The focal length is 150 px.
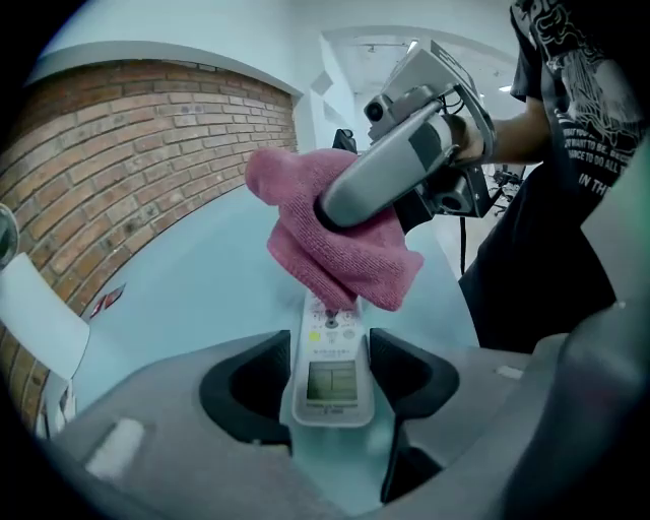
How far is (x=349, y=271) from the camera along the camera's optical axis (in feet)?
0.31

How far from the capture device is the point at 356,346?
0.07 metres

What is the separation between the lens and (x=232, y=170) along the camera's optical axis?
67.2 centimetres

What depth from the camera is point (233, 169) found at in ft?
2.22

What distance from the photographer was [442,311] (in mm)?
126

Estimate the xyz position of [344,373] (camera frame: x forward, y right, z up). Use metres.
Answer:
(0.059, 0.008, -0.054)

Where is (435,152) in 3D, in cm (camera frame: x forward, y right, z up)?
(8.0, 7.2, 6.9)

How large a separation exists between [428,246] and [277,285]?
216 millimetres

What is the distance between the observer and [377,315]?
13.3cm

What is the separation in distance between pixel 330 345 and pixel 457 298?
0.15m

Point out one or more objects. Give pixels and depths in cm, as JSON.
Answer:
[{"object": "white remote control", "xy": [331, 378], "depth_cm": 5.8}, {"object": "cloth", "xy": [335, 239], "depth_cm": 9.4}]

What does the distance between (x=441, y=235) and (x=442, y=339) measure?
188.9 cm

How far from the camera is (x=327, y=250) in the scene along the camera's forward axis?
9.3 centimetres

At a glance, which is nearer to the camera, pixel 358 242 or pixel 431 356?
pixel 431 356

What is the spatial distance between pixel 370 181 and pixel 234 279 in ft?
0.64

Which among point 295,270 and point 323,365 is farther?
point 295,270

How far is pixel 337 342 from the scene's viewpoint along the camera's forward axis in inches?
2.78
